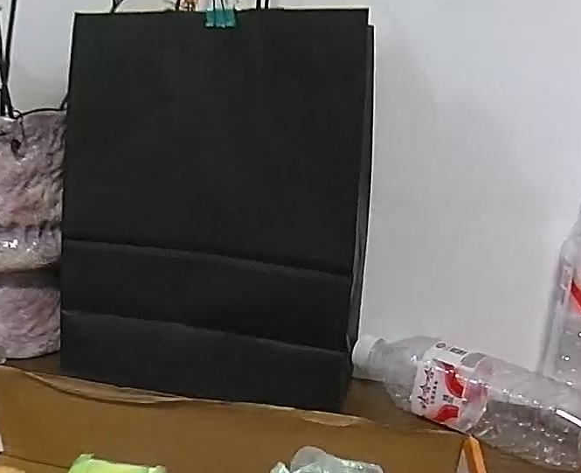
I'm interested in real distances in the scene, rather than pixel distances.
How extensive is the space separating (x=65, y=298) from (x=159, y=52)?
0.759ft

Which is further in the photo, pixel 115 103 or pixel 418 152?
pixel 418 152

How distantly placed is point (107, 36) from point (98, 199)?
0.467 ft

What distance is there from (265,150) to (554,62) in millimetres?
276

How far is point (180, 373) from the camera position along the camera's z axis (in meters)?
0.538

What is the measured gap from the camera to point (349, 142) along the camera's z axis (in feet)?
1.566

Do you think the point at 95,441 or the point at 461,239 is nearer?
the point at 95,441

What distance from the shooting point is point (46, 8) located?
64.0cm

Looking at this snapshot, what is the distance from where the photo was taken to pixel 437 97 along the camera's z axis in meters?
0.572

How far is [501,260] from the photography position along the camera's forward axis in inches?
23.02

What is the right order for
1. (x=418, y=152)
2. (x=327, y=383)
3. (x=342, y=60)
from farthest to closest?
(x=418, y=152) → (x=327, y=383) → (x=342, y=60)

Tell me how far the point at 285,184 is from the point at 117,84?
16.5 cm

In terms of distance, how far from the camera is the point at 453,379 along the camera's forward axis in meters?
0.508

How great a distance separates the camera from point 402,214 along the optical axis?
0.600 meters

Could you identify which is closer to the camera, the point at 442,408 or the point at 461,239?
the point at 442,408

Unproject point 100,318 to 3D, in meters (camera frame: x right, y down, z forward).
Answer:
(-0.166, 0.069, 0.548)

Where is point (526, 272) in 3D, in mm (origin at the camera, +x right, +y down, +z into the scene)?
(220, 25, 580)

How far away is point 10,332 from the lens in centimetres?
59.3

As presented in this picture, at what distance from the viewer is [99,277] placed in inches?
21.44

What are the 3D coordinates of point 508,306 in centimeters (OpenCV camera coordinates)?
(20.6, 5.8, 59.0)

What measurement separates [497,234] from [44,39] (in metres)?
0.497

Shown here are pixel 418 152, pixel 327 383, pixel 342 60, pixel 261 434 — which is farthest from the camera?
pixel 418 152

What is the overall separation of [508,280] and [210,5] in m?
0.367
